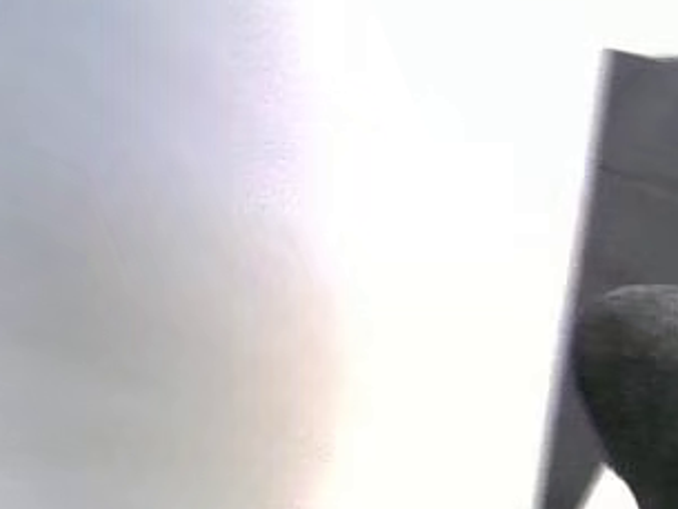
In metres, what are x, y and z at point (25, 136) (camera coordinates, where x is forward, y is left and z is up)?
(0.061, 0.022, 0.008)

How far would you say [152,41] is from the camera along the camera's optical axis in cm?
6.0

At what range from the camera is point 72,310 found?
0.192 feet

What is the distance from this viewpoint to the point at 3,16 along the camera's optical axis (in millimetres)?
64

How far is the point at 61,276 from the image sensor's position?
58 millimetres

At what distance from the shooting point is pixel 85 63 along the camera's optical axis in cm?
6.3

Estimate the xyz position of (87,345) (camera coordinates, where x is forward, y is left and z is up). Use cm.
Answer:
(5.9, 1.7, -0.6)

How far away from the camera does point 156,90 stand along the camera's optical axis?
0.196 ft

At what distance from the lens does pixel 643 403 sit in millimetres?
83

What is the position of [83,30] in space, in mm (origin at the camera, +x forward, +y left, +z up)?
(63, 19, 16)

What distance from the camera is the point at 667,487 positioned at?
7.9 centimetres

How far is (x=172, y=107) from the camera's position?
2.33 inches
